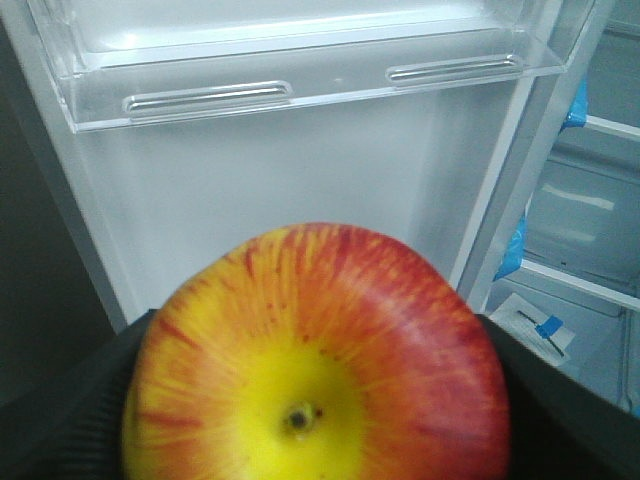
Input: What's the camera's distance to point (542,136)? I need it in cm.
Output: 44.5
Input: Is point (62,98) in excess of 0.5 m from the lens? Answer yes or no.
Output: No.
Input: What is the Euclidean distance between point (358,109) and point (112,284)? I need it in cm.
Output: 24.0
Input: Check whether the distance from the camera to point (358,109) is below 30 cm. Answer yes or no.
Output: No.
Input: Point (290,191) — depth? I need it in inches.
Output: 17.1
